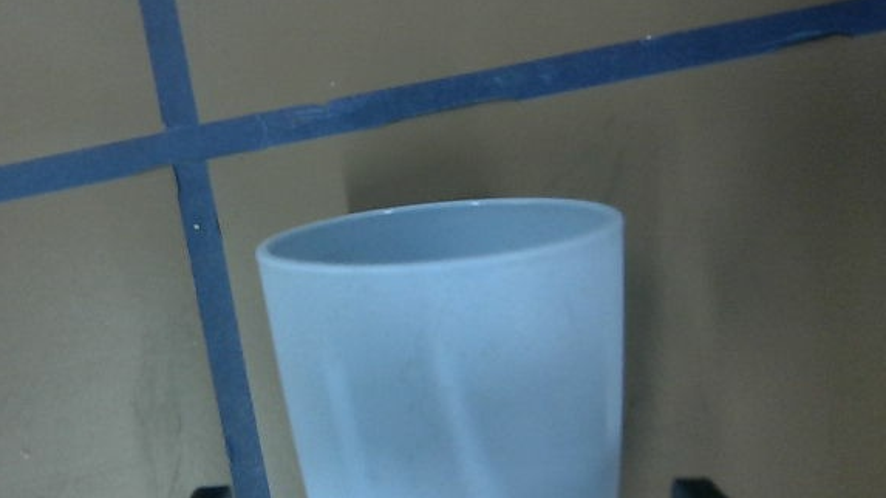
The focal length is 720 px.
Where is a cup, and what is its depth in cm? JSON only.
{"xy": [447, 331], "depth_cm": 14.0}
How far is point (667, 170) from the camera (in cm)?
19.6
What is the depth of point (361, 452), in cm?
14.9
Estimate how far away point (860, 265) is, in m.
0.196
